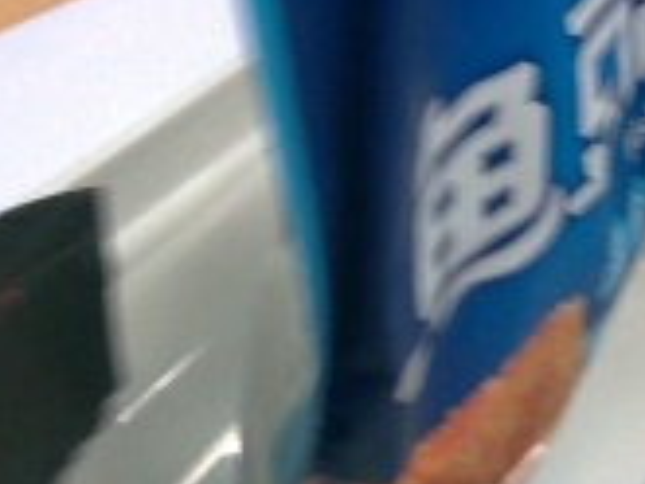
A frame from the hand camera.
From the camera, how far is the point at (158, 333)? 10.4 in
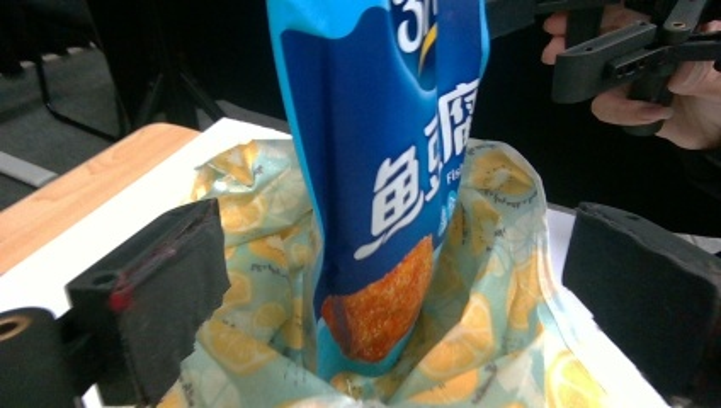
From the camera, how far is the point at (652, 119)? 9.1 in
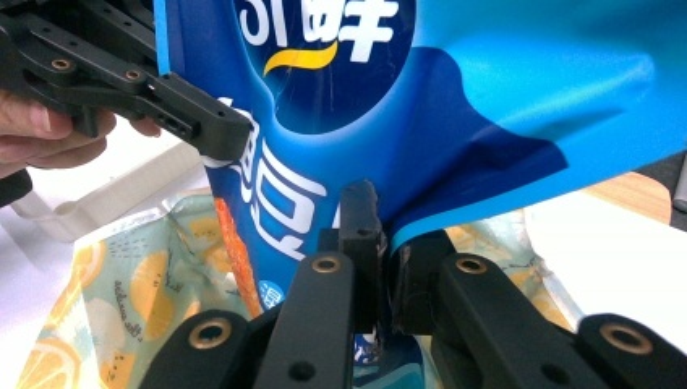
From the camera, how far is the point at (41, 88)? 5.7 in
